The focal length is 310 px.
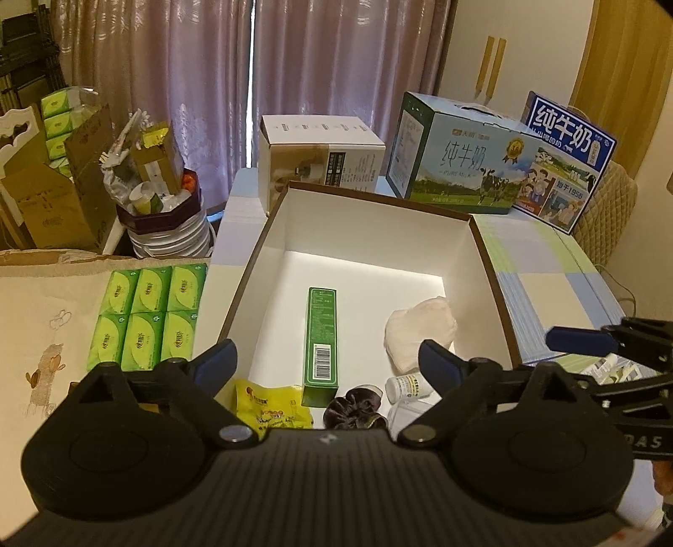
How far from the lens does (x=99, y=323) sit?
1.586 ft

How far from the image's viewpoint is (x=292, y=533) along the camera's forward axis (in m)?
0.035

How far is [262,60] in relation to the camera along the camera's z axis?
1.054 metres

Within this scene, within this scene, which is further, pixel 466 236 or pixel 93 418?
pixel 466 236

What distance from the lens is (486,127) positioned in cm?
43.9

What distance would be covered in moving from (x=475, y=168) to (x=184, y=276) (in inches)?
23.73

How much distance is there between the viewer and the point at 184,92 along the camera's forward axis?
1.115m

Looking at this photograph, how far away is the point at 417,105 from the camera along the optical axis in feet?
1.495

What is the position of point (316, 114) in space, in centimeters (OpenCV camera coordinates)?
(-5.4, -67.8, 128.1)

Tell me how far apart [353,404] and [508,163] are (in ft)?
1.671

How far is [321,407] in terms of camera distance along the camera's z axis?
280mm

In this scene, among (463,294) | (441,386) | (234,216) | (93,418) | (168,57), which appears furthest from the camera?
(168,57)

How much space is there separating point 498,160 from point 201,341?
55.8 cm

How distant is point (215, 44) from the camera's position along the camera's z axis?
3.254 feet

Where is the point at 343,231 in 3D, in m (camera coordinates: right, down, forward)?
(0.018, -0.045, 0.401)

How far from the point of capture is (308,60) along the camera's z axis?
1094 mm

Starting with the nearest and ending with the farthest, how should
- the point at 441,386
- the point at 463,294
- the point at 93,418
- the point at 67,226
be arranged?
1. the point at 93,418
2. the point at 441,386
3. the point at 463,294
4. the point at 67,226

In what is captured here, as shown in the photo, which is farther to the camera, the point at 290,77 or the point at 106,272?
the point at 290,77

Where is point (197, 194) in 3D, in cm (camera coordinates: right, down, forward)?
(-42.3, -23.1, 93.1)

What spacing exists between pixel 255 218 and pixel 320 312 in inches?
9.47

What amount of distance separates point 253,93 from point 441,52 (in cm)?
83.0

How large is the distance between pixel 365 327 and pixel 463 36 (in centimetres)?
120.2

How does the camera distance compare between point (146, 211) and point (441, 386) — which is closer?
point (441, 386)
